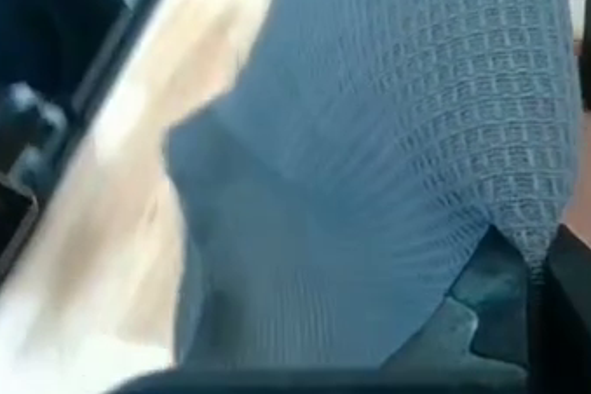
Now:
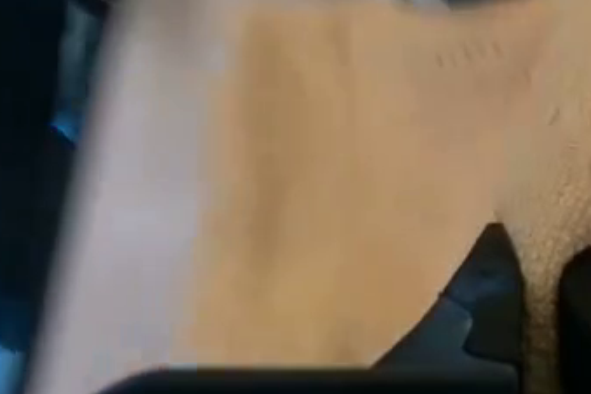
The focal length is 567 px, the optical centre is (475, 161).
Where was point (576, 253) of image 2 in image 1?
on the gripper
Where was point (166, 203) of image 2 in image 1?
out of view
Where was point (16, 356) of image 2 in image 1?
out of view
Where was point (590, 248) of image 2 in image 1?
on the gripper
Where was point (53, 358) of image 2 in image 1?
out of view
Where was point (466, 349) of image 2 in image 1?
on the gripper
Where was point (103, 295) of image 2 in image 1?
out of view
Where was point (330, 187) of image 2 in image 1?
out of view
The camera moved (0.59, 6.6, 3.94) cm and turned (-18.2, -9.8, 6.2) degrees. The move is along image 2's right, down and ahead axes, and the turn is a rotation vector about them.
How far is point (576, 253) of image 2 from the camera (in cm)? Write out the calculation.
Same point in image 1: it moves with the camera, so can't triangulate
Estimated depth ≈ 8.9 cm
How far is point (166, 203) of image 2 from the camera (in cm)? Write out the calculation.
Same point in image 1: out of view, so can't triangulate
Estimated depth ≈ 25.0 cm
